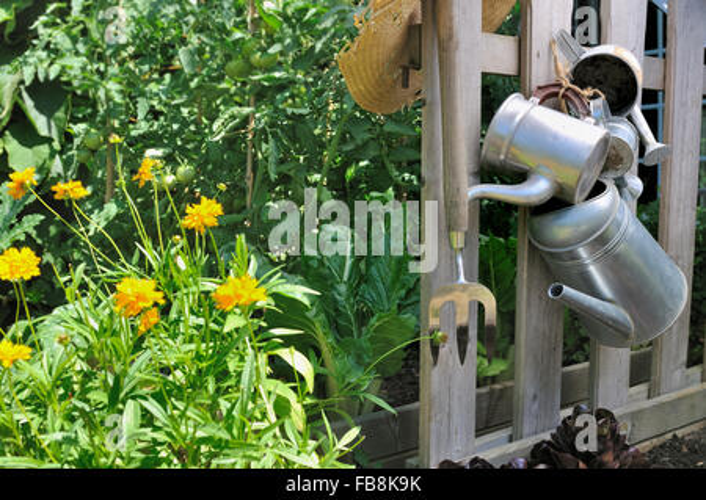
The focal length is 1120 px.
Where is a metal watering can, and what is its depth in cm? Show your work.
Position in the image: (609, 268)
Edges: (553, 201), (662, 333)
Span in the image = sqrt((662 - 553)**2 + (333 - 201)**2) = 171 px
Actual span ~ 17.7 cm
Depth = focal length * actual span / span in the image = 1120 * 17.7 / 171 = 115.9 cm
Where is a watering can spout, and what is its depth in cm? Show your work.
Position in the image: (516, 190)
Edges: (468, 195), (556, 188)
Span in the image = sqrt((556 - 468)**2 + (195 - 188)**2) = 88 px
Actual span ~ 8.7 cm
Depth = focal length * actual span / span in the image = 1120 * 8.7 / 88 = 110.7 cm
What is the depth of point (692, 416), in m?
1.434
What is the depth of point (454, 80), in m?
1.055
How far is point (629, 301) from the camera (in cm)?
116.4
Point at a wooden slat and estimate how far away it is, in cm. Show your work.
Position in the image: (487, 408)
Edges: (339, 433), (650, 361)
Span in the image = sqrt((650 - 339)**2 + (433 - 361)**2) = 319 px
Actual span ~ 35.8 cm
Depth = focal length * actual span / span in the image = 1120 * 35.8 / 319 = 125.7 cm
